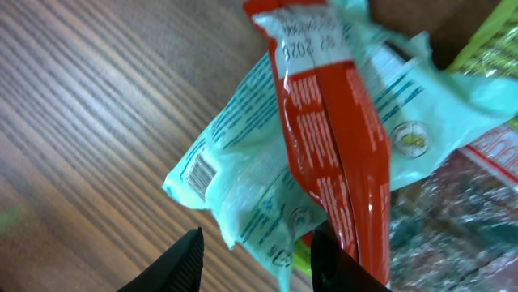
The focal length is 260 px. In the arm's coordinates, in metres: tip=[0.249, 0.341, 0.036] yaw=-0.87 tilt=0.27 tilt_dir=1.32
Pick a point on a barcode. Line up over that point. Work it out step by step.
Barcode: pixel (200, 175)
Going straight down, the gripper lands at: (258, 232)
Offset right in the image ≈ -0.027 m
Offset up in the image ≈ 0.018 m
Image right, in the arm's axes = (cos(yaw), sin(yaw)) = (cos(-0.87), sin(-0.87)) = (0.645, -0.764)
Image up, in the arm's axes = (-sin(yaw), cos(yaw)) = (0.764, 0.645)
Move = offset right × image right + offset up × image up = -0.027 × (0.645, -0.764) + 0.018 × (0.764, 0.645) = (-0.004, 0.032) m
Goal = tip + move = (0.249, 0.341) + (-0.004, 0.032) = (0.245, 0.373) m
Distance to move = √((-0.004)² + 0.032²) = 0.032 m
Lined up before moving (within 0.02 m)? 0.032 ≥ 0.02, so no
